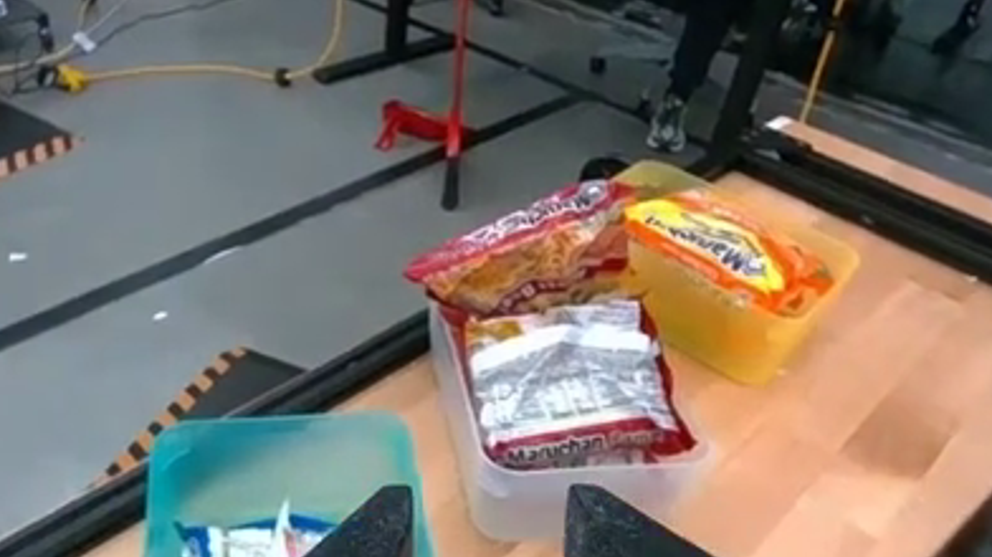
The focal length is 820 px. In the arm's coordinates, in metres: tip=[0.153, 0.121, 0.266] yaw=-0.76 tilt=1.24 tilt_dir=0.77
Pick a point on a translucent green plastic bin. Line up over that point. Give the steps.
Translucent green plastic bin: pixel (236, 464)
Going straight down, the gripper lands: below the picture
Error right in the picture ~ -0.076 m
Error up in the picture ~ 0.230 m
Picture right, in the arm's axes = (cos(yaw), sin(yaw)) = (cos(-0.76), sin(-0.76)) = (0.725, -0.689)
Picture up, in the arm's axes = (-sin(yaw), cos(yaw)) = (0.689, 0.725)
Move = error right * picture right + error up * picture up = -0.076 * (0.725, -0.689) + 0.230 * (0.689, 0.725) = (0.103, 0.219) m
Goal = tip + move = (0.153, 0.121) + (0.103, 0.219) = (0.256, 0.340) m
Distance to move = sqrt(0.103**2 + 0.219**2) = 0.242 m
Lined up already (within 0.02 m)? 0.242 >= 0.02, so no
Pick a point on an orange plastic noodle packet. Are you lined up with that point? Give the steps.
Orange plastic noodle packet: pixel (540, 259)
Going straight down, the gripper lands: below the picture
Error right in the picture ~ 0.081 m
Error up in the picture ~ 0.330 m
Picture right, in the arm's axes = (cos(yaw), sin(yaw)) = (cos(-0.76), sin(-0.76)) = (0.725, -0.689)
Picture up, in the arm's axes = (-sin(yaw), cos(yaw)) = (0.689, 0.725)
Move = error right * picture right + error up * picture up = 0.081 * (0.725, -0.689) + 0.330 * (0.689, 0.725) = (0.286, 0.183) m
Goal = tip + move = (0.153, 0.121) + (0.286, 0.183) = (0.439, 0.304) m
Distance to move = sqrt(0.286**2 + 0.183**2) = 0.340 m
Lined up (within 0.02 m)? 0.340 >= 0.02, so no
